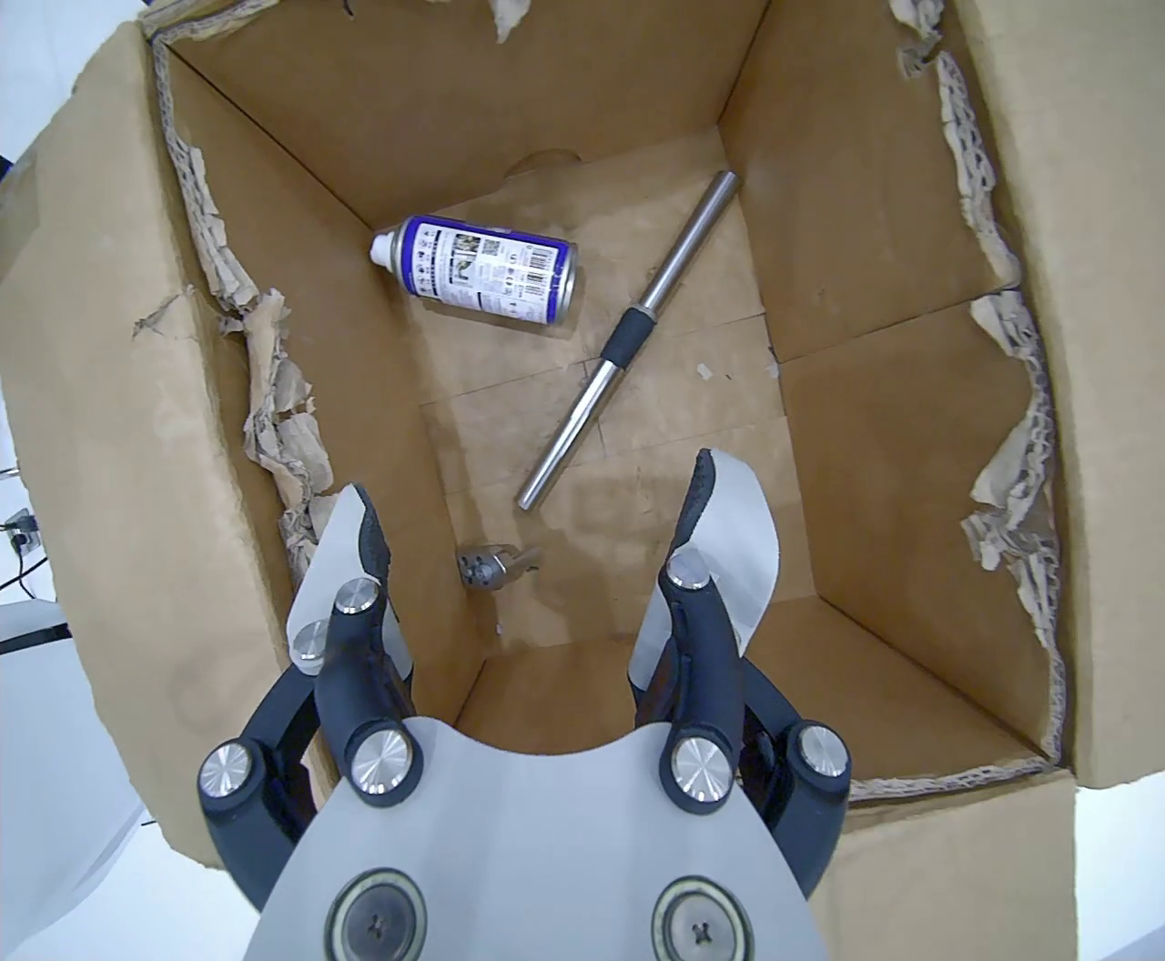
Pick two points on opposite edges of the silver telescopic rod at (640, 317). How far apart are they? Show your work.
Physical size ≈ 23.3 cm
Opposite edges: (520, 508), (731, 173)
Size in pixels = √((731 - 520)² + (508 - 173)²) = 396 px
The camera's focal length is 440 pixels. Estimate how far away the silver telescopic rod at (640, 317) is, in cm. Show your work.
Distance from the camera = focal length × physical size / size in pixels = 440 × 23.3 / 396 = 25.9 cm
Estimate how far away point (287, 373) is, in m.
0.15
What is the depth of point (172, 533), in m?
0.14
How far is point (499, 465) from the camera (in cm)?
28.3
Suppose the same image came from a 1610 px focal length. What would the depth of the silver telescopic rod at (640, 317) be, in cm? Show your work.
Distance from the camera = focal length × physical size / size in pixels = 1610 × 23.3 / 396 = 94.7 cm
